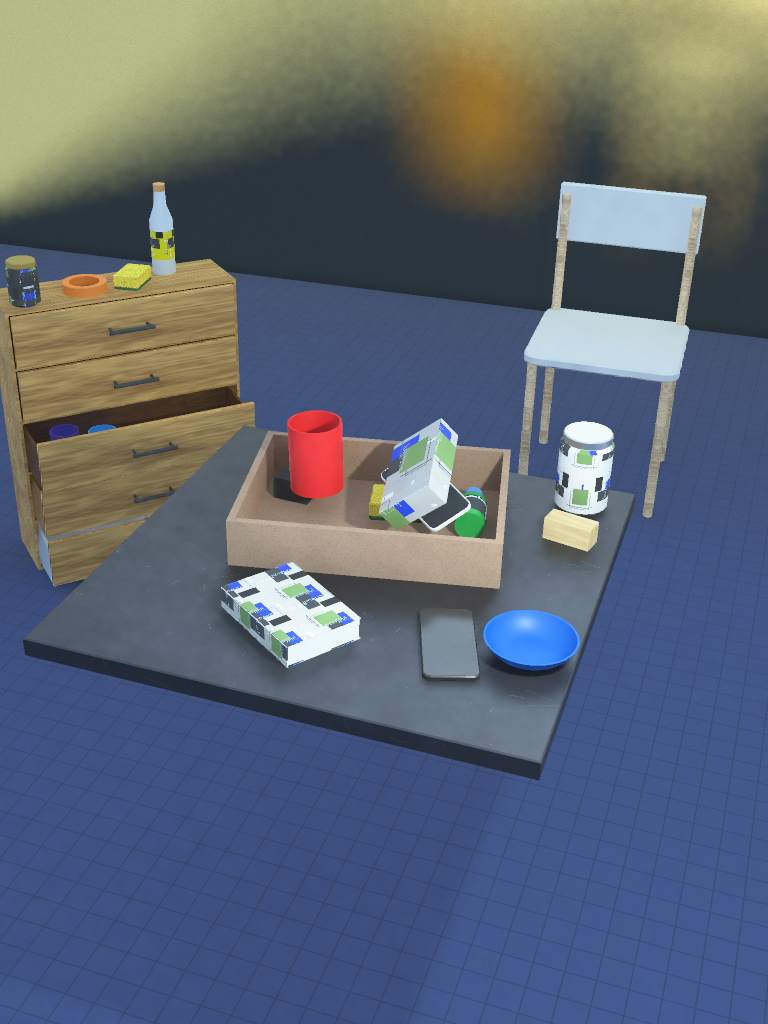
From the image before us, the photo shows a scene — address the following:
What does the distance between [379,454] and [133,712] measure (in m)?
1.12

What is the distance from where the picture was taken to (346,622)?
166.2 centimetres

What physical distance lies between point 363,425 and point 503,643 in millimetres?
2558

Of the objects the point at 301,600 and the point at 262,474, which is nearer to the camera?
the point at 301,600

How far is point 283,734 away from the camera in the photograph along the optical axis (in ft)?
9.16

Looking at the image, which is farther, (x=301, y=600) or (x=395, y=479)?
(x=395, y=479)

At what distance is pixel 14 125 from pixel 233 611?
4391 millimetres

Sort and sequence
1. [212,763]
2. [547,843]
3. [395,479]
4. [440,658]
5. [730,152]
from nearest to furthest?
[440,658] < [395,479] < [547,843] < [212,763] < [730,152]

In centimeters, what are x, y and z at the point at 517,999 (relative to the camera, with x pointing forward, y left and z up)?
(218.9, -23.4, -85.4)

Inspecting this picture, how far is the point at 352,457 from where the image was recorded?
2.06 metres

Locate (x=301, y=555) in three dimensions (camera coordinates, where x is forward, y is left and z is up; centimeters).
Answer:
(181.8, 12.0, -6.3)

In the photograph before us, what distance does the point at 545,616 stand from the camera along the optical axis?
66.90 inches

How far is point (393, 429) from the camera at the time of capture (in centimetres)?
416.0

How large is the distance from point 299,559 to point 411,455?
0.24 metres

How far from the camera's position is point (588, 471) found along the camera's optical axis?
6.393 ft

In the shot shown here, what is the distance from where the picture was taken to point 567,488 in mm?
1977

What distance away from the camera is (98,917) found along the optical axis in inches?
91.57
